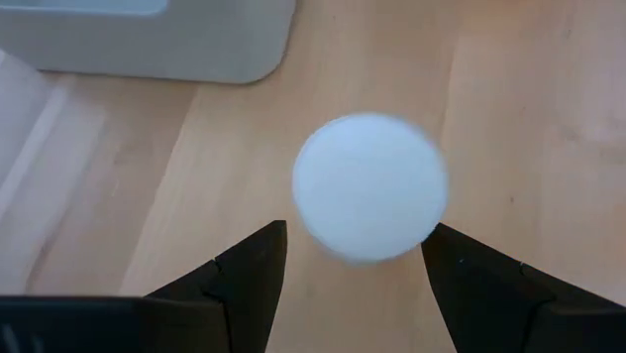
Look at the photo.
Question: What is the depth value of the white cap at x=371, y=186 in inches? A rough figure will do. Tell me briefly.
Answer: 4 in, roughly.

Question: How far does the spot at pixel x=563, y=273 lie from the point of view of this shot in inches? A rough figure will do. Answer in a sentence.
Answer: I'd estimate 5 in.

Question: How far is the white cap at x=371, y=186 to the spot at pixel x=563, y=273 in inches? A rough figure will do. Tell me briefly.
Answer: Somewhere around 4 in.

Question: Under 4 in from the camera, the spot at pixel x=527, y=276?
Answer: yes

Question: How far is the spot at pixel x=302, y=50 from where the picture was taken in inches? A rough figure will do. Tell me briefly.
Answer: 7 in from the camera.

